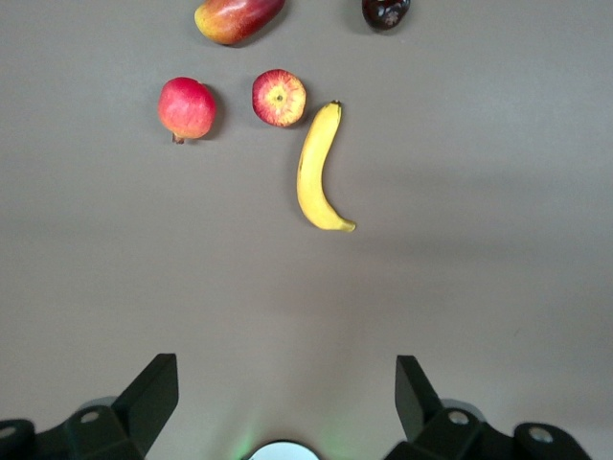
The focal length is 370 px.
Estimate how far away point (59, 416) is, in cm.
69.9
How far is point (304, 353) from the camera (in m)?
0.650
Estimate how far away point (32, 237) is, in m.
0.601
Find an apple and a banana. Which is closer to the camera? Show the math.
Apple: at (280, 93), depth ≈ 47.5 cm
Banana: at (316, 208), depth ≈ 54.2 cm
Comparison: 47.5 < 54.2
Closer: apple
